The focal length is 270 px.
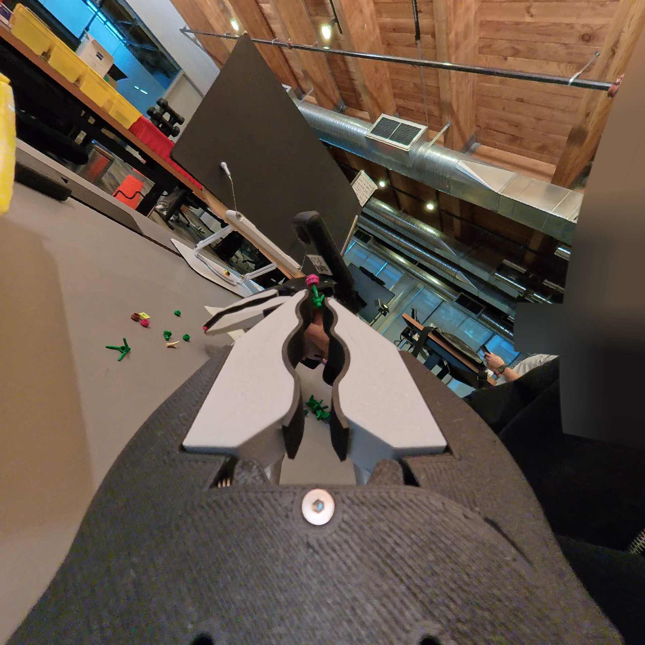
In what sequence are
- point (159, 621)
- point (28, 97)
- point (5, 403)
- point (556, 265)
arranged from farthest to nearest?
point (556, 265) → point (28, 97) → point (5, 403) → point (159, 621)

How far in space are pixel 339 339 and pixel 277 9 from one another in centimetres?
520.2

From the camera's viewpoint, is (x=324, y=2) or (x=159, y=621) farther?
(x=324, y=2)

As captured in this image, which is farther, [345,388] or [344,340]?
[344,340]

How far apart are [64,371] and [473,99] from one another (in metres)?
4.072

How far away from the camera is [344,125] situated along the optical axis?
145.28 inches

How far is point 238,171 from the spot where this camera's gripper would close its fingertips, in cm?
48.4

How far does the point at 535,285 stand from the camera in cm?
432.4

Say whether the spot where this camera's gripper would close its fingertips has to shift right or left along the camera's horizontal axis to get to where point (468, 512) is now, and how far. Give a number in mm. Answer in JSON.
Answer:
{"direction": "right", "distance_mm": 27}

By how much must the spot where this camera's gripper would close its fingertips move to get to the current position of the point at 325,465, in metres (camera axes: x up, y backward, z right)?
(-0.167, -0.136, 0.003)

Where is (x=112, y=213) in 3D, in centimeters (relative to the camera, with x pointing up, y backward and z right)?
(19.2, -47.4, -36.9)

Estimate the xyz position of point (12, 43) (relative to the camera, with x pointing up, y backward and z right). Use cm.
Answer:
(99.1, -96.3, -110.4)

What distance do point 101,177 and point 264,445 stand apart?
4.751 meters

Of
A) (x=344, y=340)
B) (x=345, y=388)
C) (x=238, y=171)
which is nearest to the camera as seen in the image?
(x=345, y=388)

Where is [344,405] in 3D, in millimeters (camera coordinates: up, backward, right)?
(-23, -74, 6)

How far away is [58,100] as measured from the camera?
1.233 metres

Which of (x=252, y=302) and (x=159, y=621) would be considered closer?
(x=159, y=621)

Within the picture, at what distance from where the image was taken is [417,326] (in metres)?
1.990

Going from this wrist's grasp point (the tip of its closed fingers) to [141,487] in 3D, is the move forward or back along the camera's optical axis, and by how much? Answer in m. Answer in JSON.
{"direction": "back", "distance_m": 0.096}

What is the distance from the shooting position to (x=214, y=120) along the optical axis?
0.472 meters

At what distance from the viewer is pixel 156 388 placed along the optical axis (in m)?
0.206

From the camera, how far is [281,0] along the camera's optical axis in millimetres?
3363

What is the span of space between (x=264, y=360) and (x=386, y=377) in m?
0.040

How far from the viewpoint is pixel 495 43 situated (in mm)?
2407

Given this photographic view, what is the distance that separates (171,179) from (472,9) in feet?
9.328

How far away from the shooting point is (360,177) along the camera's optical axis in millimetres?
2607

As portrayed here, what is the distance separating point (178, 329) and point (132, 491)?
28.2 centimetres
